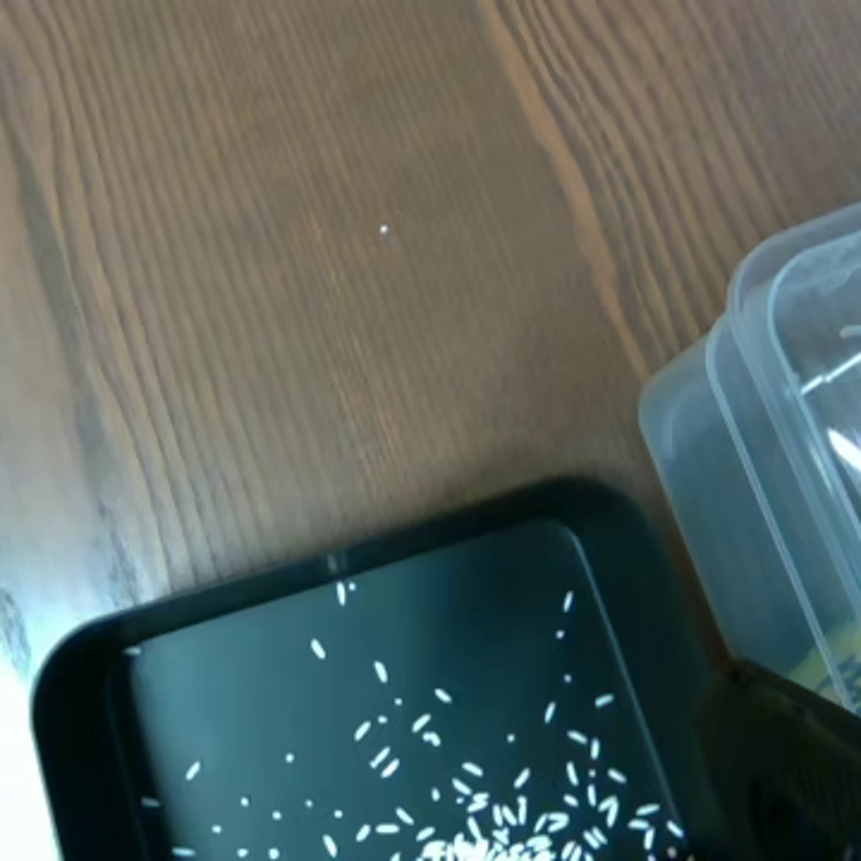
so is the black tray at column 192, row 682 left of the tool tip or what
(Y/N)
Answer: Y.
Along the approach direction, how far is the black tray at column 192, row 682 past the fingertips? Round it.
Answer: 12 cm.
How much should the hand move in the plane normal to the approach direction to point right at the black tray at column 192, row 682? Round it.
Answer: Left 5 cm; down 12 cm.
